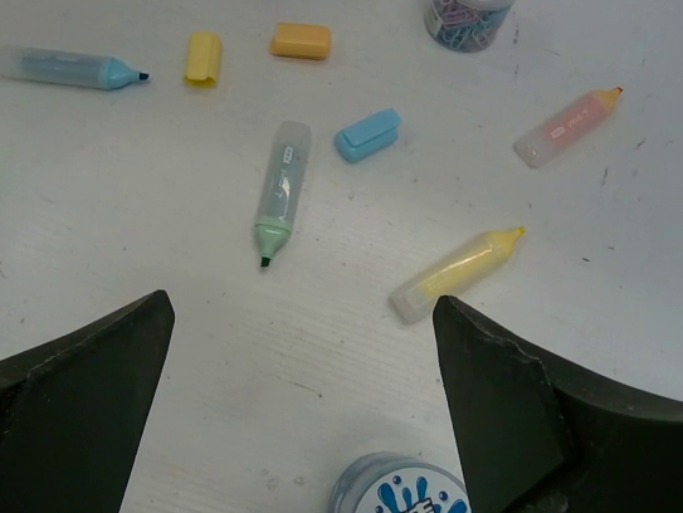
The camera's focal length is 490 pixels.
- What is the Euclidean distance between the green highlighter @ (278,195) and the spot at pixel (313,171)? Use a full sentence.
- The segment joining the green highlighter @ (278,195) and the spot at pixel (313,171) has a length of 3.6 centimetres.
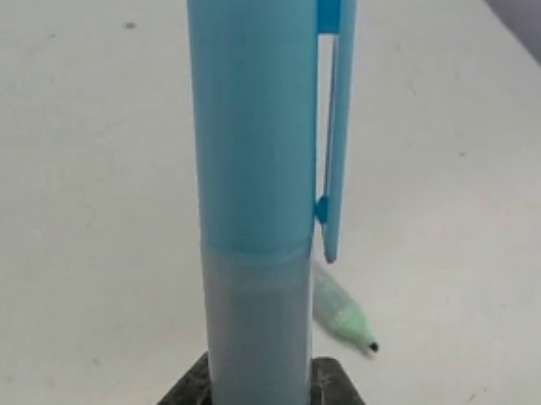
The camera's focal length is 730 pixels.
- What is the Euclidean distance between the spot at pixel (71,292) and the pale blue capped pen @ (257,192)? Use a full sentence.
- The segment joining the spot at pixel (71,292) and the pale blue capped pen @ (257,192) has a length of 30.5 centimetres.
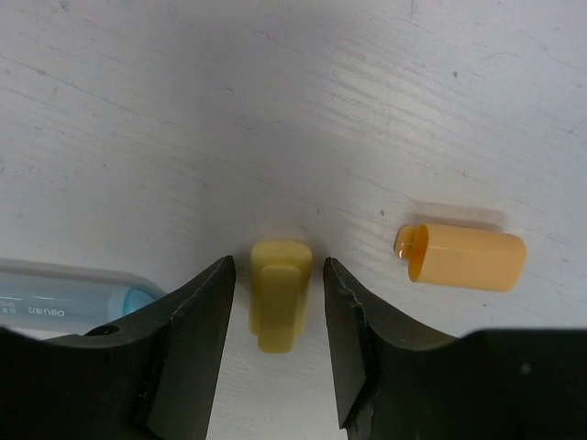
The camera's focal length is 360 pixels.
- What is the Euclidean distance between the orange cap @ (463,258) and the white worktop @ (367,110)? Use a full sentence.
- The segment joining the orange cap @ (463,258) and the white worktop @ (367,110) has a length of 6.4 centimetres.
